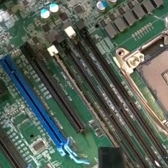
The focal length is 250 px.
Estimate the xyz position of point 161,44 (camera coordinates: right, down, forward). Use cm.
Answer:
(7.2, -3.7, 22.2)

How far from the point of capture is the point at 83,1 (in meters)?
0.22

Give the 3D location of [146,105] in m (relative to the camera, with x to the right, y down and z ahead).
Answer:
(0.053, 0.018, 0.210)

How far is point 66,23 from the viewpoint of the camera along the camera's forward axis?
0.22m

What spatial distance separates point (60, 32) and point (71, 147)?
10.3 centimetres

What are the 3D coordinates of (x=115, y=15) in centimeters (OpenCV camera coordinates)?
(2.9, -6.3, 21.9)

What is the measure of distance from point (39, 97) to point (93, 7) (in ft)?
0.31

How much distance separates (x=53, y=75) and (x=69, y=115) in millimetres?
38

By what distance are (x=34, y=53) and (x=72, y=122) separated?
0.07 metres

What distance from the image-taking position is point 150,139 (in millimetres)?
224

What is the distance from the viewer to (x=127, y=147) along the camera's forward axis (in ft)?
0.74

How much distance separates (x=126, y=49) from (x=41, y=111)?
9.2 centimetres

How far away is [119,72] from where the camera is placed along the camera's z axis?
222mm

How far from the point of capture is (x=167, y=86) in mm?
223

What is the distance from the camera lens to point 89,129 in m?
0.22

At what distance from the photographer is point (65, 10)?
0.709 feet

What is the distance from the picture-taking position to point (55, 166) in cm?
22.4

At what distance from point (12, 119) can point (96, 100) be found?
0.08m
